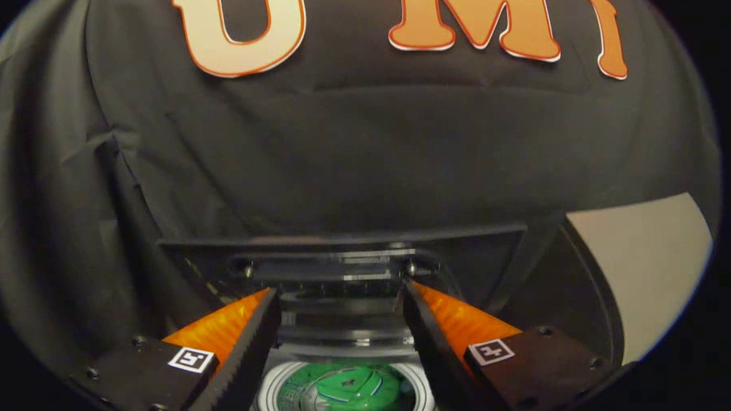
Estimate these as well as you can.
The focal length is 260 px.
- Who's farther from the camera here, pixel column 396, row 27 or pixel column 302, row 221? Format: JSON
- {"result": "pixel column 302, row 221"}
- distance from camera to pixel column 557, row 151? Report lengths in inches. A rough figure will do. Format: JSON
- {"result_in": 19}
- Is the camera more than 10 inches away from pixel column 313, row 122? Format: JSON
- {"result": true}
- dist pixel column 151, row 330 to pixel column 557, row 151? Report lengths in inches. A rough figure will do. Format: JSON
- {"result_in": 50}
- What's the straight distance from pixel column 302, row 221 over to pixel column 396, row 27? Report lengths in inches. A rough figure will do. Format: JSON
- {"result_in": 21}
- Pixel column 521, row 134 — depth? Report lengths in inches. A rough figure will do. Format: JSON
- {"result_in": 18}
